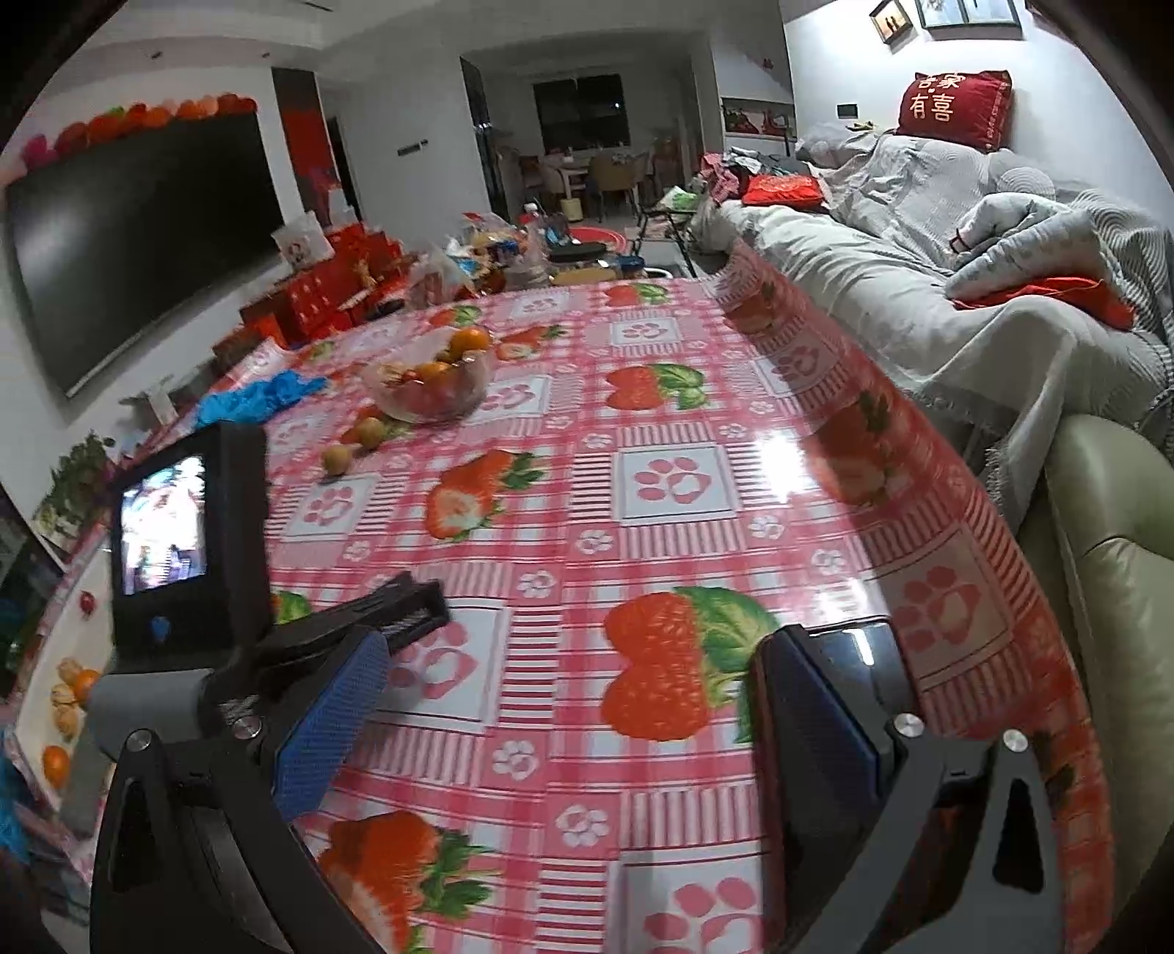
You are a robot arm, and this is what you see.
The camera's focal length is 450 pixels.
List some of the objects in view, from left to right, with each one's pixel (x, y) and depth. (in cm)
orange fruit: [337, 459]; 33.3 cm
orange fruit: [370, 432]; 35.3 cm
orange fruit: [428, 371]; 37.7 cm
clear fruit bowl: [453, 394]; 35.4 cm
orange fruit: [475, 338]; 38.0 cm
plastic bottle: [535, 235]; 78.3 cm
red cushion: [797, 191]; 161.6 cm
black smartphone: [823, 698]; 7.6 cm

